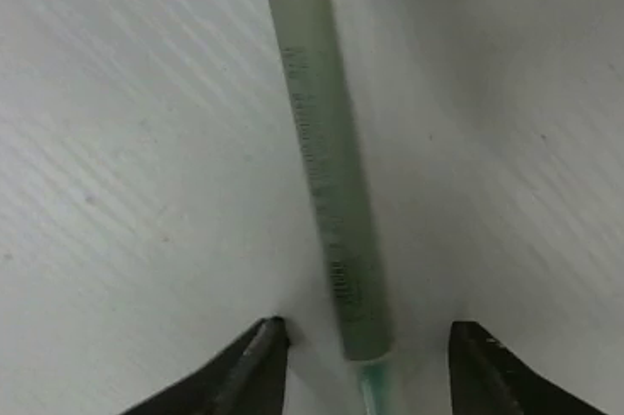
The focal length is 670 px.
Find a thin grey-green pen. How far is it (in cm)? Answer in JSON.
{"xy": [329, 159], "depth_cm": 13.7}
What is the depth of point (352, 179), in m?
0.138
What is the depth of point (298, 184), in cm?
14.1
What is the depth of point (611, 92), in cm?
13.3
